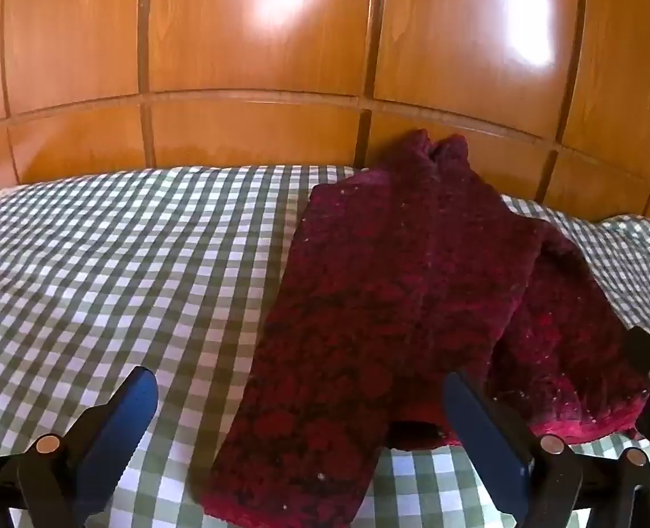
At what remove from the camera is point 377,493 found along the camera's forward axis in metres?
0.174

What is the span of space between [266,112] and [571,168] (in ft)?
2.116

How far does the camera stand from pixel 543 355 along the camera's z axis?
0.785 feet

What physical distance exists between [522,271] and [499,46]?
0.424 m

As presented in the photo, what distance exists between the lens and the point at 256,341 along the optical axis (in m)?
0.263

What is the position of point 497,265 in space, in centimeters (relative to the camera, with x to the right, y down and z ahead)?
(17.2, 0.1, 31.6)

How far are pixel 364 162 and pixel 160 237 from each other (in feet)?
1.222

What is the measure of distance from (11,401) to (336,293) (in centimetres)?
27.1

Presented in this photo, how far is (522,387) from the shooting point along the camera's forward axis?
0.204 m

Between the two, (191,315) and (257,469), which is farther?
(191,315)

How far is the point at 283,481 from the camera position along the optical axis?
13.0cm

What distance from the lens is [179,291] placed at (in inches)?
11.80

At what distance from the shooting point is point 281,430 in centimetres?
15.2

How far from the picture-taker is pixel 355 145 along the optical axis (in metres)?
0.581

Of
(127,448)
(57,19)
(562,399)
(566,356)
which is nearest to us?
(127,448)

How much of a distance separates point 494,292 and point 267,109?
0.457 meters

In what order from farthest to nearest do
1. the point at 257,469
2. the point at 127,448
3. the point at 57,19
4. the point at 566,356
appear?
the point at 57,19
the point at 566,356
the point at 257,469
the point at 127,448

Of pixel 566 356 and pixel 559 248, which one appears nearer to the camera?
pixel 566 356

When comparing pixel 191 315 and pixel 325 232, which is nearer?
pixel 191 315

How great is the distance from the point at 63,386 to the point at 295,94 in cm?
52.2

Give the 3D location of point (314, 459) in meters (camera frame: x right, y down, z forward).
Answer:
(-0.003, 0.087, 0.138)

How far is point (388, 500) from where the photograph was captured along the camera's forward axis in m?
0.169

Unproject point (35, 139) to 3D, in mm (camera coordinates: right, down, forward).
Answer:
(-605, -275, 510)
